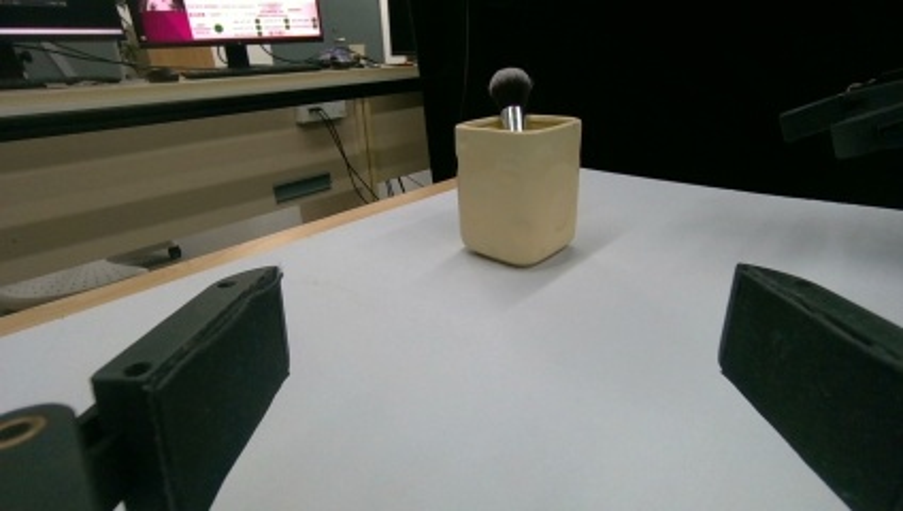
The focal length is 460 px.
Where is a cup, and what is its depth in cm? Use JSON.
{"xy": [518, 188], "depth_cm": 34.5}
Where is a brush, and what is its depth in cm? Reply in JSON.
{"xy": [510, 96], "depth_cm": 39.7}
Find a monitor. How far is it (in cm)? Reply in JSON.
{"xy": [228, 20], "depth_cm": 156.4}
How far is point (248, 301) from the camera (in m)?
0.081
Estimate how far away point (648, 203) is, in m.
0.513
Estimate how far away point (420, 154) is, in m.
1.858
